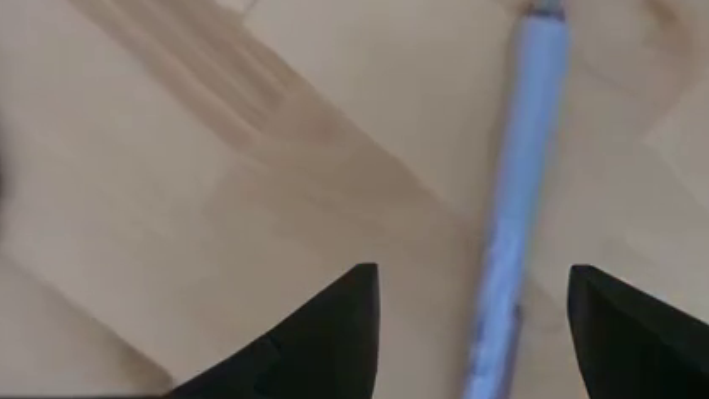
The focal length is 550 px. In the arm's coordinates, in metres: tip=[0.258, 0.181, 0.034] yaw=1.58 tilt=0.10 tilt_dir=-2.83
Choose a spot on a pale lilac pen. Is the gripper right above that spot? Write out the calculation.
Pale lilac pen: at (510, 225)
Where the gripper would land: (461, 218)
Error right in the picture ≈ 0.012 m
Error up in the picture ≈ 0.000 m
Picture right, in the arm's axes = (cos(yaw), sin(yaw)) = (cos(1.58), sin(1.58)) = (-0.009, 1.000)
Picture up, in the arm's axes = (-sin(yaw), cos(yaw)) = (-1.000, -0.009)
Move = error right × picture right + error up × picture up = 0.012 × (-0.009, 1.000) + 0.000 × (-1.000, -0.009) = (0.000, 0.012) m
Goal = tip + move = (0.258, 0.181) + (0.000, 0.012) = (0.258, 0.193) m
Distance to move = √(0.000² + 0.012²) = 0.012 m
Lined up (within 0.02 m)? 0.012 < 0.02, so yes
